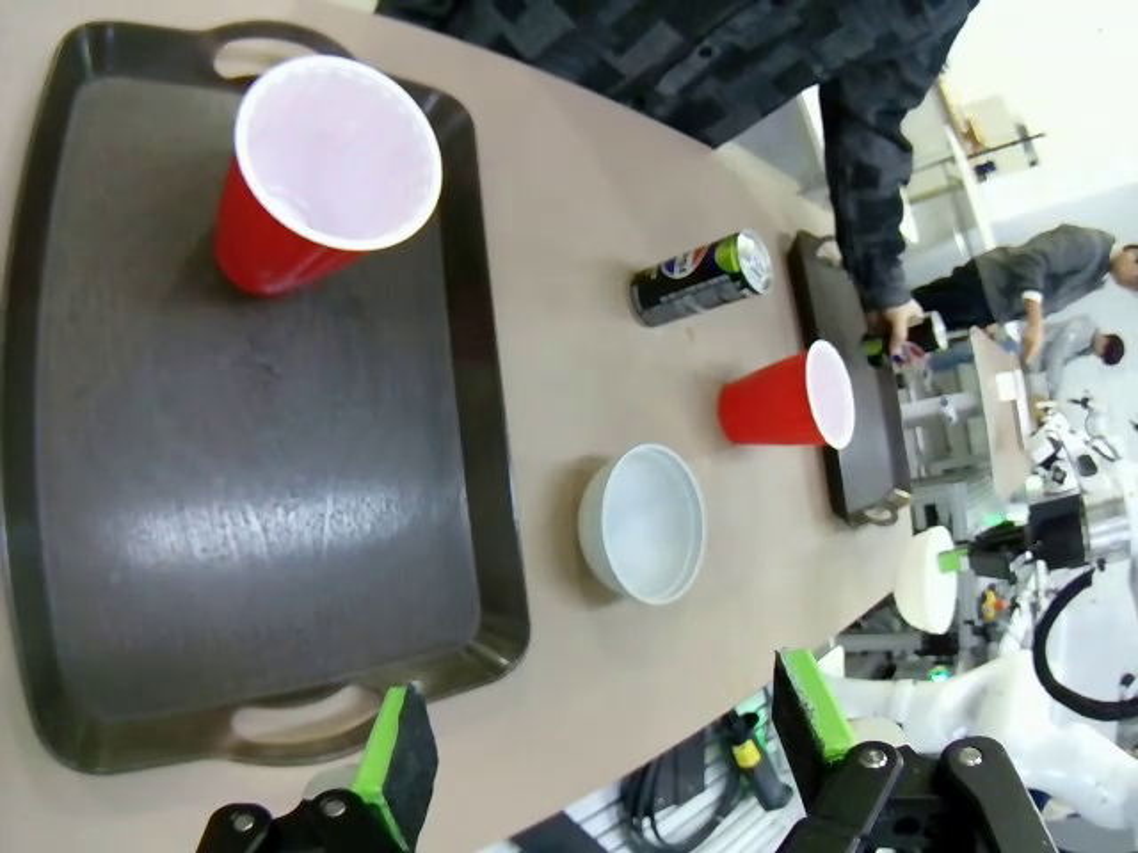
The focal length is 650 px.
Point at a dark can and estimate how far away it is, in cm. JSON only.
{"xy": [724, 271], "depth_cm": 46.2}
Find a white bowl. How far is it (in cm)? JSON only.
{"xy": [642, 523], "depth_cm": 48.8}
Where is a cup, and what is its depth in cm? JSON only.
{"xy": [333, 178], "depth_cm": 29.7}
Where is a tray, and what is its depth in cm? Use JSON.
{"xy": [258, 493], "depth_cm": 30.4}
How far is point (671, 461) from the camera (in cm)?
47.2
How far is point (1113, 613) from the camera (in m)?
2.002
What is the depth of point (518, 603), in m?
0.383
